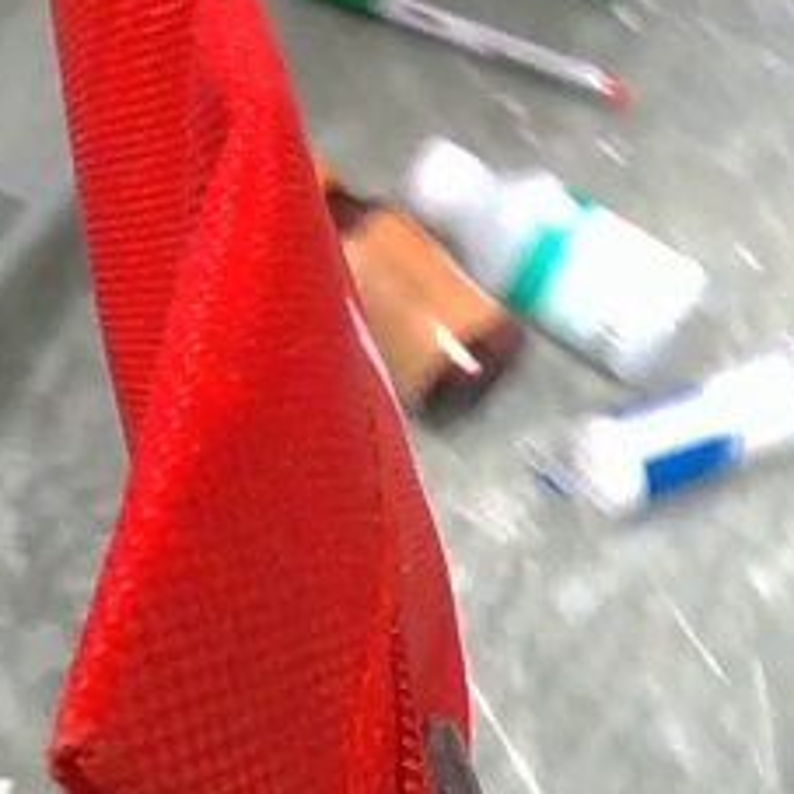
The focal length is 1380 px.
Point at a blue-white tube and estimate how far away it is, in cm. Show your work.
Pixel: (627, 456)
Edge pixels: (675, 393), (707, 478)
Apparent size = √((707 - 675)² + (478 - 393)²) = 91 px
Actual size ≈ 3.0 cm
Depth = focal length × actual size / apparent size = 1380 × 3.0 / 91 = 45.5 cm
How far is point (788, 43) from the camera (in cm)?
57.7
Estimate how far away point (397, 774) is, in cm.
9.7
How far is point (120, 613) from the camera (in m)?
0.070
